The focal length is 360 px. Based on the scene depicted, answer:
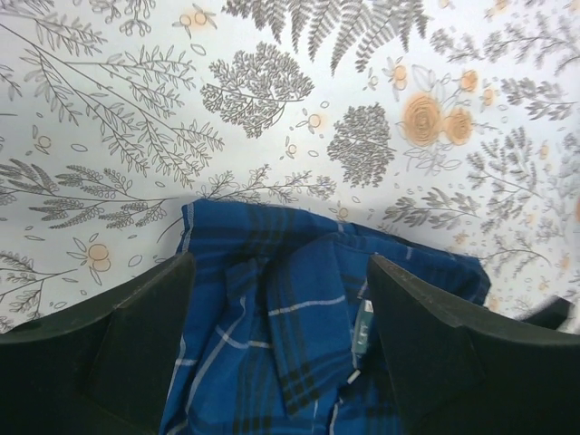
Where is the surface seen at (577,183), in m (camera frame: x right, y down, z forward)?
(0.320, -0.040, 0.380)

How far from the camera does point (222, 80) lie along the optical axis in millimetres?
219

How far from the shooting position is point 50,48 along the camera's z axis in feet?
0.60

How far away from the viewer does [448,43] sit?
0.917 feet

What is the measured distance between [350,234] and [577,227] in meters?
0.33

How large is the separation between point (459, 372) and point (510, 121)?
32.8 centimetres

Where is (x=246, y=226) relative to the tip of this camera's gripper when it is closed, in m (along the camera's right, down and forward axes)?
(-0.021, -0.015, 0.063)

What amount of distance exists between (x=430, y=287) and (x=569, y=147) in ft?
1.23

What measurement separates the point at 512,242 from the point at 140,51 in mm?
371

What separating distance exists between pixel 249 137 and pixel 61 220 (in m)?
0.12

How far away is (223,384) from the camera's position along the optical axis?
204mm

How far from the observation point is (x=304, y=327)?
22.5cm

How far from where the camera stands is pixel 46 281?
203mm

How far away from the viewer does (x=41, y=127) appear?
0.617 ft

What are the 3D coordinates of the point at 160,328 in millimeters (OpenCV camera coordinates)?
(-39, 34, 112)

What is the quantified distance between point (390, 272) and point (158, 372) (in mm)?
82

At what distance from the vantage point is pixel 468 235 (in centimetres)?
33.0

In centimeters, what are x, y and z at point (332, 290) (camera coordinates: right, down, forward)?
(3.1, 4.3, 22.1)

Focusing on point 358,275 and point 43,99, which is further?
point 358,275

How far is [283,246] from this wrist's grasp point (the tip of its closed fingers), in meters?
0.08

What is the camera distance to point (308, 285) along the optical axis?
0.22 metres

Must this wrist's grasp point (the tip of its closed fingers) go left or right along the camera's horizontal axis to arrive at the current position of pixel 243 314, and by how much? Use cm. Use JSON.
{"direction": "left", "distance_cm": 2.2}

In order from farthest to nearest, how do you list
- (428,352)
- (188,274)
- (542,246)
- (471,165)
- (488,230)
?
(542,246), (488,230), (471,165), (188,274), (428,352)

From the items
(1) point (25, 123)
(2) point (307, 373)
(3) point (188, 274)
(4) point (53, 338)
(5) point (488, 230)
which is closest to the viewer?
(4) point (53, 338)

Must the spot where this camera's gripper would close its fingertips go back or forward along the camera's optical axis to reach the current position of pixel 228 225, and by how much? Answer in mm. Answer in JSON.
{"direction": "forward", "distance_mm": 58}

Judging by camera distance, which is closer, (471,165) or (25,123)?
(25,123)

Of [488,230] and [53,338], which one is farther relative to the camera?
[488,230]
